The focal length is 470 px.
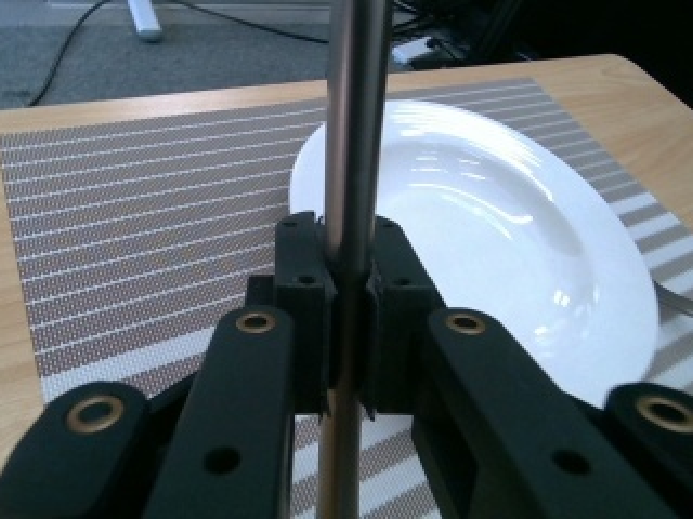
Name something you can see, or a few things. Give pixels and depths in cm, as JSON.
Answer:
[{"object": "white plate", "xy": [494, 204], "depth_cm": 32.0}]

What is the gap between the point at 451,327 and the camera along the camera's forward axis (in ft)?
0.25

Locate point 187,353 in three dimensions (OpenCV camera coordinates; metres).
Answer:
(-0.074, 0.044, 0.212)

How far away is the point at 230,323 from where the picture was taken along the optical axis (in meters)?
0.07

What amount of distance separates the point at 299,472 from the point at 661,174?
1.314ft

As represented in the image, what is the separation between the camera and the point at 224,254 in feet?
0.82

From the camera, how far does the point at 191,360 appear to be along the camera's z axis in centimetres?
21.1

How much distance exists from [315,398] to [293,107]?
0.946 ft

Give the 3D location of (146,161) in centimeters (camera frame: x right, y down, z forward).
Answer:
(-11.9, -5.9, 26.9)

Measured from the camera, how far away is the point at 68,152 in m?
0.26

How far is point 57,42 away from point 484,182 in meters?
1.37

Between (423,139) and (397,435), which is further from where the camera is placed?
(423,139)

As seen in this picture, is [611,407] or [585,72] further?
[585,72]

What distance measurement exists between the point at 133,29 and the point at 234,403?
1.59 m

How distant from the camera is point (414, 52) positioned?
168.5 cm

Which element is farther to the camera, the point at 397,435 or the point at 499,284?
the point at 499,284

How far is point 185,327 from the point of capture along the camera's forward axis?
21.8 cm

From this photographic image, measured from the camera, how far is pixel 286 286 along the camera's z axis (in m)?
0.08
